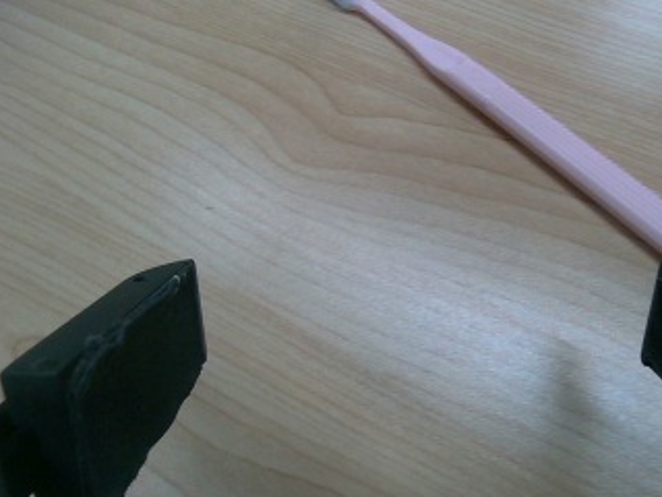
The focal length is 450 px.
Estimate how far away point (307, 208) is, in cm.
14.8
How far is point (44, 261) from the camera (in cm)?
15.0
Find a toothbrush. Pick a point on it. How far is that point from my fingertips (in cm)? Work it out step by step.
Where the fingertips would meet: at (417, 274), depth ≈ 11.2 cm
Toothbrush: at (543, 133), depth ≈ 14.4 cm
Ahead = object depth − fingertip depth = 14.4 − 11.2 = 3.2 cm
Right of the fingertips ≈ 4.3 cm
Down from the fingertips ≈ -4.3 cm
Distance = √(ahead² + right² + down²) = √(3.2² + 4.3² + (-4.3)²) = 6.9 cm
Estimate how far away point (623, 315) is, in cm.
12.5
